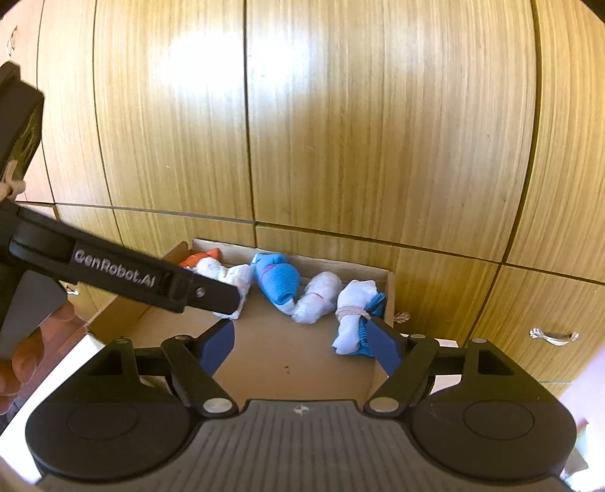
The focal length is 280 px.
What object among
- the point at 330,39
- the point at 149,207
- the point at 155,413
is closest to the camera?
the point at 155,413

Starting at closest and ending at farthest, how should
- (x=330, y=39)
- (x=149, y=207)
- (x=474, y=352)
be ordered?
(x=474, y=352) → (x=330, y=39) → (x=149, y=207)

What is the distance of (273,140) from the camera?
0.958ft

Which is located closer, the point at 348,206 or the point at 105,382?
the point at 105,382

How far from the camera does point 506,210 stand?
0.228m

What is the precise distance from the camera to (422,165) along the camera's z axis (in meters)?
0.244

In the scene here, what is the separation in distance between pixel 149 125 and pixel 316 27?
27.1 centimetres

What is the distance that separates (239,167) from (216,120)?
2.60 inches

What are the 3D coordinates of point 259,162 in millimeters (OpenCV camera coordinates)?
(-45, -108, 313)

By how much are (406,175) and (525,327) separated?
0.259 m

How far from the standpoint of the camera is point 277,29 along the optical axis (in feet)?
0.714

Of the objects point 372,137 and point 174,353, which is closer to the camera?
point 174,353

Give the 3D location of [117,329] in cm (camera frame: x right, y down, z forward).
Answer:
(-21.3, 8.4, 28.1)

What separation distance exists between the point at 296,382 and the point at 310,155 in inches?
8.78

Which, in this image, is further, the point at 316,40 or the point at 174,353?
the point at 316,40

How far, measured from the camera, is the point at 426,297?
31.5 centimetres

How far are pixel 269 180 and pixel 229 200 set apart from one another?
69 millimetres

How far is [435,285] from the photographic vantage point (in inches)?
11.96

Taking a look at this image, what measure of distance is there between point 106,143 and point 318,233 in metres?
0.411

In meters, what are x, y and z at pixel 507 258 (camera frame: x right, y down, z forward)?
(0.226, 0.001, 0.250)

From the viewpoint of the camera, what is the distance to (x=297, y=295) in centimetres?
33.1

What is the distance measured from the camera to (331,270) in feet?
1.104

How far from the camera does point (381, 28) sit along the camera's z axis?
18.5cm
